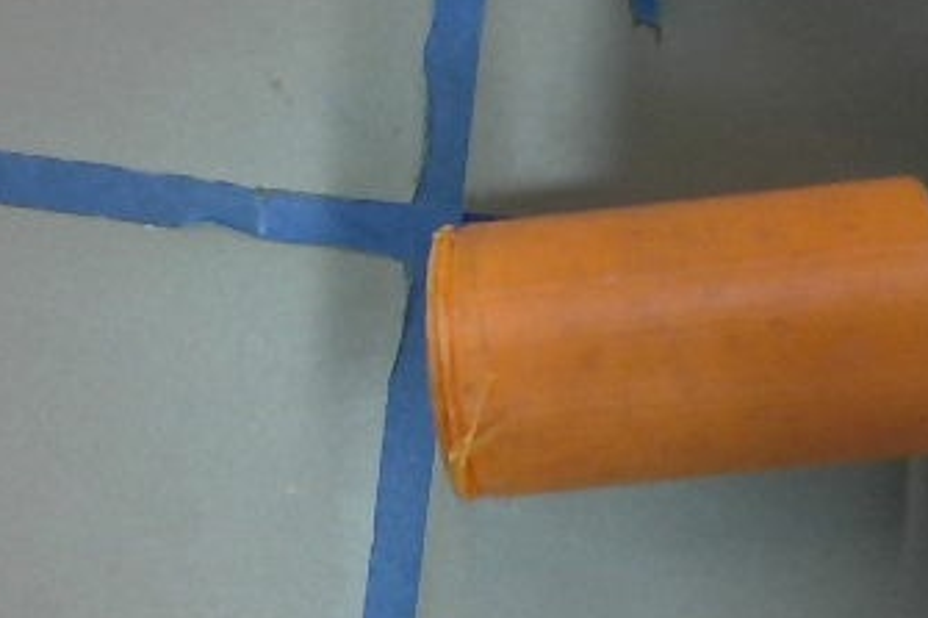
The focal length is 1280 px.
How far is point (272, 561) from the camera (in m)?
0.244
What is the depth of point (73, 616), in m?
0.246
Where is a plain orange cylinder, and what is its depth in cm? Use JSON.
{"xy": [699, 336], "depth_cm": 19.4}
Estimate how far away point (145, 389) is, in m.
0.240
